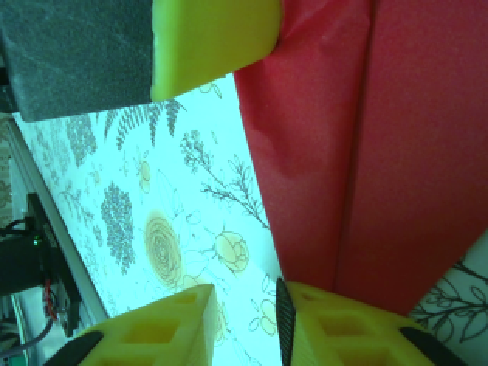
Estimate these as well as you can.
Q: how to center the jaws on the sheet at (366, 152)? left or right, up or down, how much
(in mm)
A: 28 mm to the right and 48 mm up.
